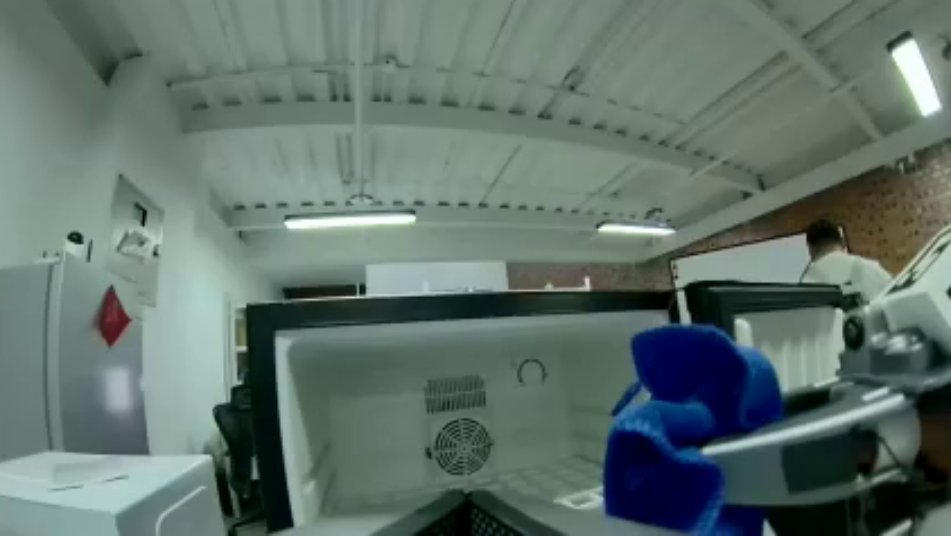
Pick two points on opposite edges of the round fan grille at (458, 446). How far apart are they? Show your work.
True size ≈ 8.0 cm
Edge pixels: (434, 446), (491, 446)
Apparent size = 491 - 434 = 57 px
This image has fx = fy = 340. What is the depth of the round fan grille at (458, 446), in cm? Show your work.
Distance from the camera = focal length · true size / apparent size = 340 · 8.0 / 57 = 47.7 cm
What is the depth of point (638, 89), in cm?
196.8
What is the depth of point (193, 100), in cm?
171.0
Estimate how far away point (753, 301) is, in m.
0.31
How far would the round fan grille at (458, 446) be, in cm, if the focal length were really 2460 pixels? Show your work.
Distance from the camera = focal length · true size / apparent size = 2460 · 8.0 / 57 = 345.3 cm
